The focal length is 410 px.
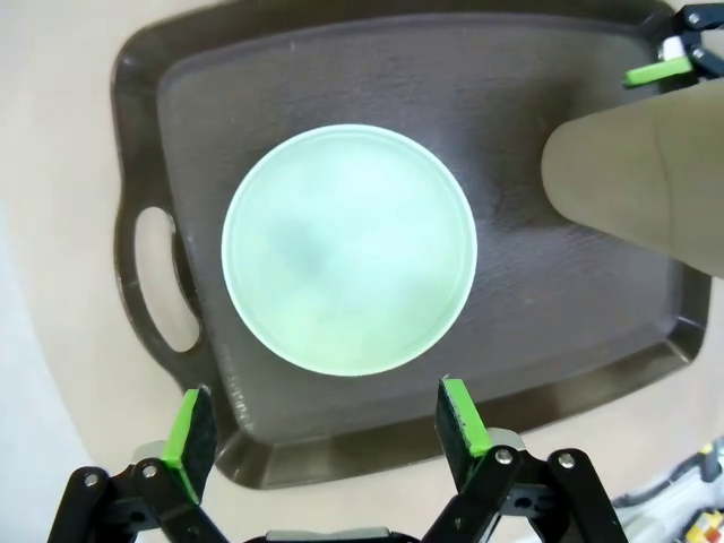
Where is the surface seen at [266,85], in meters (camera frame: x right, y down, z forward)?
(-0.052, -0.108, 0.211)

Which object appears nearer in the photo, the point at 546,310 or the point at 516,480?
the point at 516,480

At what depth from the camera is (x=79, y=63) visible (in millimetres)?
197

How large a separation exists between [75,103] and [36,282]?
0.410ft

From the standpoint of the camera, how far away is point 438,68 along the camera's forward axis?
0.215 meters

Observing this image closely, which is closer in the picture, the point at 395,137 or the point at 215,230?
the point at 395,137

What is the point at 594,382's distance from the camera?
0.262 m

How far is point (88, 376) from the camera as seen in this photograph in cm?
24.4

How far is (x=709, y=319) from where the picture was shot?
0.916 ft

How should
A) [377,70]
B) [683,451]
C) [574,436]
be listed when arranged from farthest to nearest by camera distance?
[683,451], [574,436], [377,70]

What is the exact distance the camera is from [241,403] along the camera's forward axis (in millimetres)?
253

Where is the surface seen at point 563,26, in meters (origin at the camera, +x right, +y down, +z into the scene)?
(0.136, -0.166, 0.213)

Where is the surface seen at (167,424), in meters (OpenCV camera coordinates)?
(-0.134, 0.104, 0.256)

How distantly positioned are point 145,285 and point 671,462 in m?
0.513

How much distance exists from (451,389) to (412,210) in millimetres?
93

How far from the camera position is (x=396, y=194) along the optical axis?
0.627ft

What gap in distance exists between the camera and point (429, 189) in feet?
0.600

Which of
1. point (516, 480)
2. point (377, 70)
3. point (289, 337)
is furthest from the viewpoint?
point (377, 70)

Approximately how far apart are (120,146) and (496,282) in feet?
0.768

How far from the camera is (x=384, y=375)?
0.255 meters

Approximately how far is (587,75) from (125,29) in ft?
0.987

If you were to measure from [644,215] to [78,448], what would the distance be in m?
0.400

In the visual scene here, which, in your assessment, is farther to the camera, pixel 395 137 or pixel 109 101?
pixel 109 101
